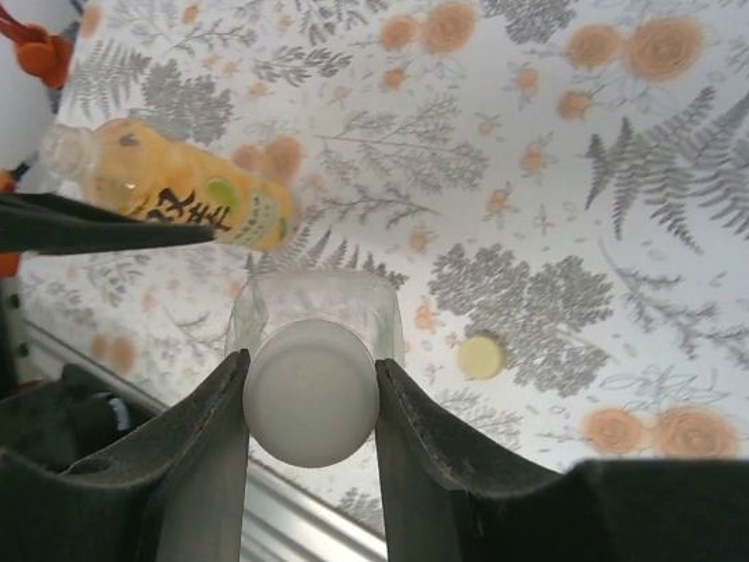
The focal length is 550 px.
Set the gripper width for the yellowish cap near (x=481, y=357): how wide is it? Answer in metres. 0.033 m
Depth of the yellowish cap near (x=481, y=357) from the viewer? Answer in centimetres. 37.6 cm
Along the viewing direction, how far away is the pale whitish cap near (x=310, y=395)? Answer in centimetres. 12.5 cm
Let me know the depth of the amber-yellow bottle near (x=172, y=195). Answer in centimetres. 34.7 cm
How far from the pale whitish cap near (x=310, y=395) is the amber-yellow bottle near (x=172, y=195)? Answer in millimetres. 255 mm
